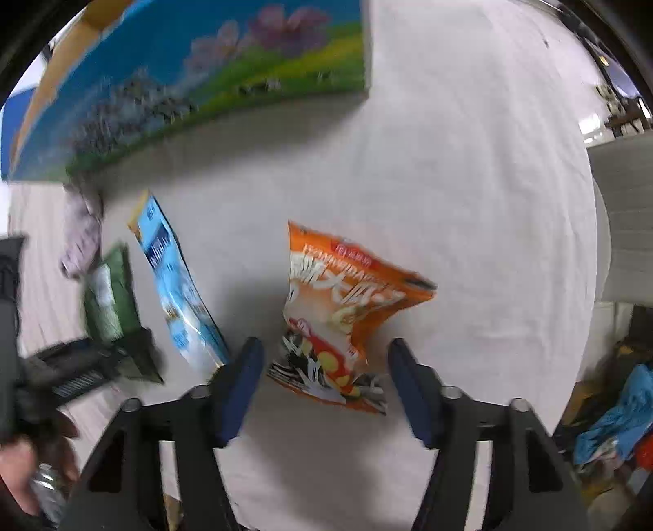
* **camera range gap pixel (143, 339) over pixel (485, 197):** 4 centimetres
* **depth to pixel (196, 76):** 8 centimetres
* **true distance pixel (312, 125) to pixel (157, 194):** 12 centimetres
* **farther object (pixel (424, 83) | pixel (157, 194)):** pixel (157, 194)
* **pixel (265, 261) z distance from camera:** 15 centimetres
